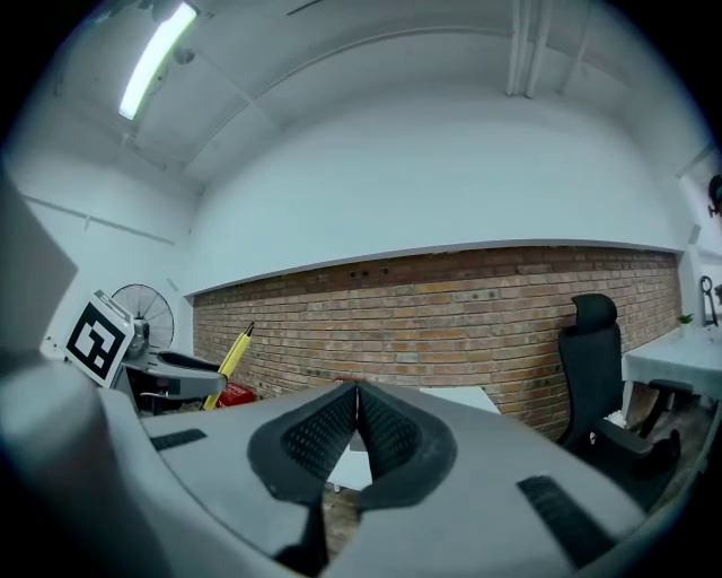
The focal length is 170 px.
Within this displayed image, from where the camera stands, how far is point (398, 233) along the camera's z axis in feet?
2.449

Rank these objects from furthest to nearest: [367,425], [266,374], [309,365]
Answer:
[266,374] > [309,365] > [367,425]

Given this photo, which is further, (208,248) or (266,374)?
(208,248)

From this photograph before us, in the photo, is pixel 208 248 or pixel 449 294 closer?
pixel 449 294

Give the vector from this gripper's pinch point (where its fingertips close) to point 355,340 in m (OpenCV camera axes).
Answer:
(-0.024, 0.212, 0.790)

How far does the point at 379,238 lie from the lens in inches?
30.47

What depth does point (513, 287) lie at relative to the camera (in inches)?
26.01

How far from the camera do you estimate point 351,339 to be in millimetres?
905

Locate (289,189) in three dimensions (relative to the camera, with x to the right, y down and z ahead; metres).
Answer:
(-0.498, -0.704, 1.021)

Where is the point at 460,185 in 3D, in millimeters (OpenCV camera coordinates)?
(470, -501, 667)

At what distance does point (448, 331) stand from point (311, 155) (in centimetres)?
141.2

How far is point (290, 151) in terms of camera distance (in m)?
1.091

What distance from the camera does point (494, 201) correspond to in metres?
0.609

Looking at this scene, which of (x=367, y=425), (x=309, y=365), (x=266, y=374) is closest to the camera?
(x=367, y=425)

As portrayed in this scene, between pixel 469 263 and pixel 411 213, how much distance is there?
1.231 feet

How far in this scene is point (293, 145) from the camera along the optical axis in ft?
3.582

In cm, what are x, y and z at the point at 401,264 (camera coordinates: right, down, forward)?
(20.5, -13.8, 86.9)

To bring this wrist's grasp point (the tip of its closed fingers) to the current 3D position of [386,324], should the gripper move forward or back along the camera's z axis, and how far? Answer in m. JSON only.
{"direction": "forward", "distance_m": 0.748}

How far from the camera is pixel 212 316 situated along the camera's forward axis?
1.437m

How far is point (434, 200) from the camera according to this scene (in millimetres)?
703

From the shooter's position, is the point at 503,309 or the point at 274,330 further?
the point at 274,330

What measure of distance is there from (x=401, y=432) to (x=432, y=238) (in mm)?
755

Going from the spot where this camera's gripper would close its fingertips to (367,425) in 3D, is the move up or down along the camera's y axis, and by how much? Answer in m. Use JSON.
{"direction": "down", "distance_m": 0.032}

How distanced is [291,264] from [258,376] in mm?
902

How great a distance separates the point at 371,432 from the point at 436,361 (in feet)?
2.590

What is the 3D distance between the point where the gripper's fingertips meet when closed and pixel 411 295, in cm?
77.0

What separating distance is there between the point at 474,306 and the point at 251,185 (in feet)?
6.176
